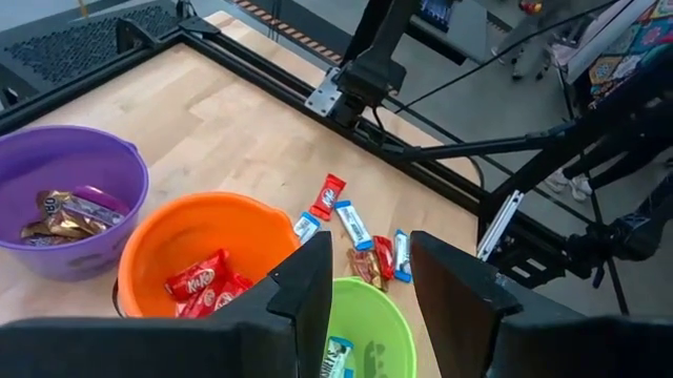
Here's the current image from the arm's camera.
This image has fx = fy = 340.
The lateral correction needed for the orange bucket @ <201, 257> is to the left.
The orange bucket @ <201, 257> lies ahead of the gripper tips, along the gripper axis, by 26.7 centimetres.
